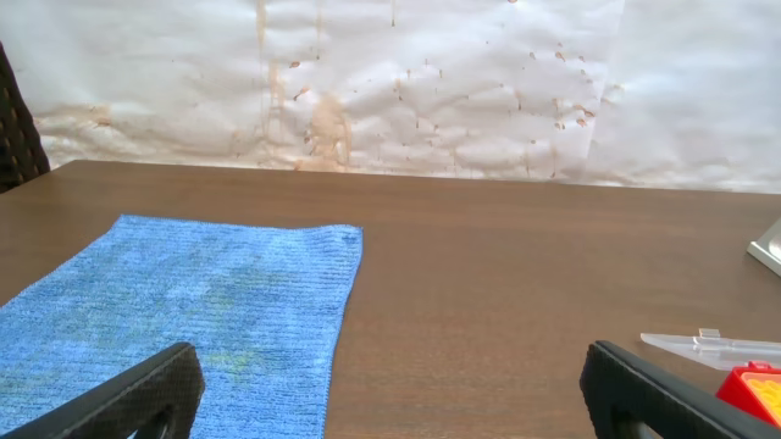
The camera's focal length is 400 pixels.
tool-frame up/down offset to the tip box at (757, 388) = 112 millimeters down
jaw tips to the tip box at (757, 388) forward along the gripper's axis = 102 millimeters
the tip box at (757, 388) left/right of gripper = Right
